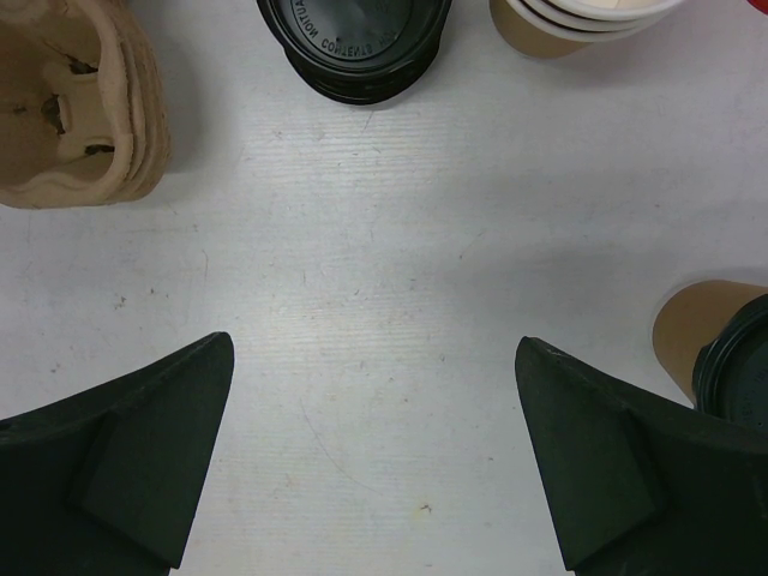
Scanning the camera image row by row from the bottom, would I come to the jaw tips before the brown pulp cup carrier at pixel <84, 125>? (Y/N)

Y

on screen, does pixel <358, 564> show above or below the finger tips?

Below

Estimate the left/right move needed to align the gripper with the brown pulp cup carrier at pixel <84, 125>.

Left by 6.7 inches

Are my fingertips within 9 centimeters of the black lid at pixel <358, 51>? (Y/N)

N

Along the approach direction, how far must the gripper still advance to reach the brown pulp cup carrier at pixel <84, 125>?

6.5 inches

